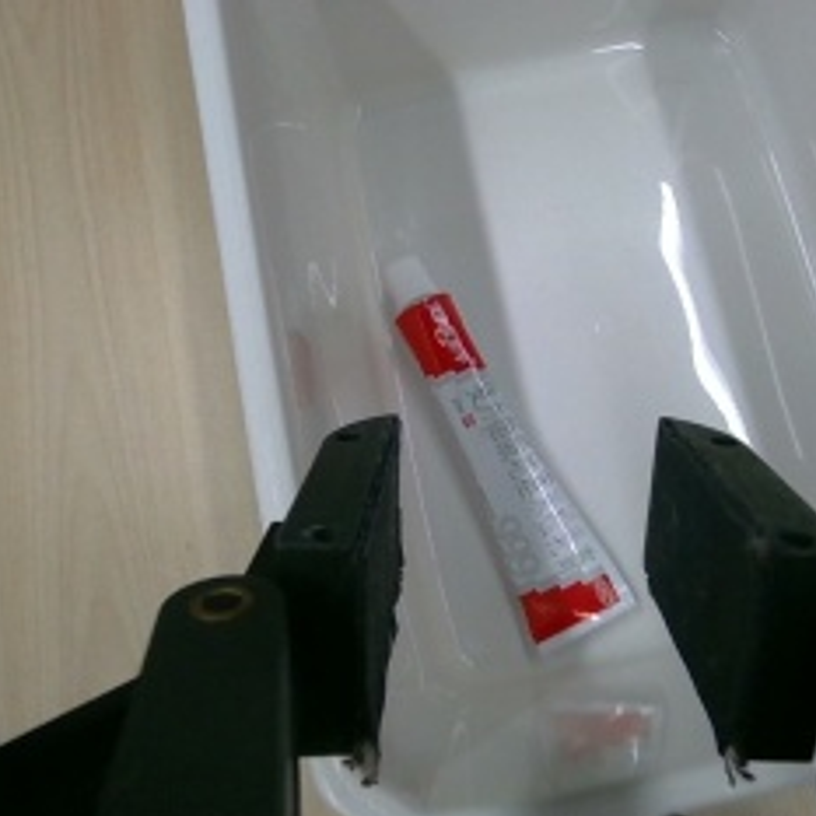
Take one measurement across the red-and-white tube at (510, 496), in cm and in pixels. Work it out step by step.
True span ≈ 13.6 cm
Edge pixels: (385, 281), (588, 629)
Span in pixels = √((588 − 385)² + (629 − 281)²) = 403 px
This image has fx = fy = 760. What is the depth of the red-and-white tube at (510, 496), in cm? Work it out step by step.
Depth = focal length × true span ÷ span in pixels = 760 × 13.6 ÷ 403 = 25.6 cm
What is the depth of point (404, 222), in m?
0.278
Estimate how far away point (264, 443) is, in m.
0.106
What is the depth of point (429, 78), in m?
0.288
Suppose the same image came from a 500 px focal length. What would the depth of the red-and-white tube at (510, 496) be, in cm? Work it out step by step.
Depth = focal length × true span ÷ span in pixels = 500 × 13.6 ÷ 403 = 16.9 cm
